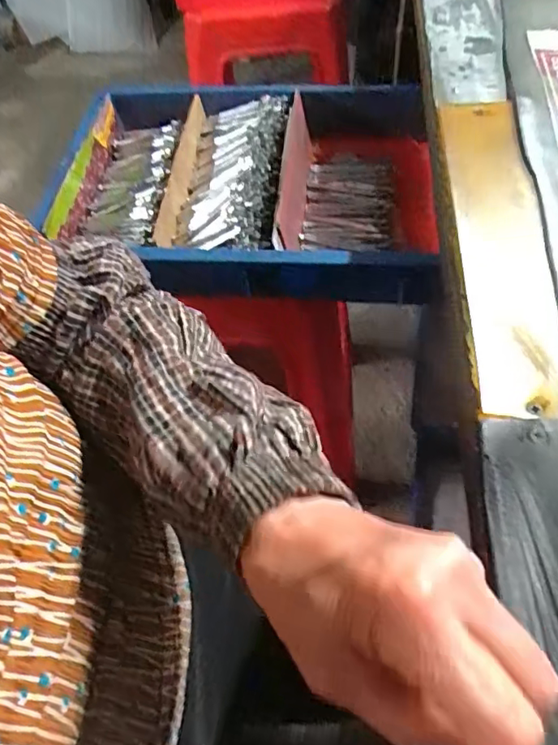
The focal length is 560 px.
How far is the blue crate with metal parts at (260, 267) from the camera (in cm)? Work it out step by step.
Edge pixels: (75, 139), (422, 139)
True size ≈ 37.5 cm
Size in the image = 422 − 75 = 347 px
Depth = focal length × true size / size in the image = 560 × 37.5 / 347 = 60.5 cm
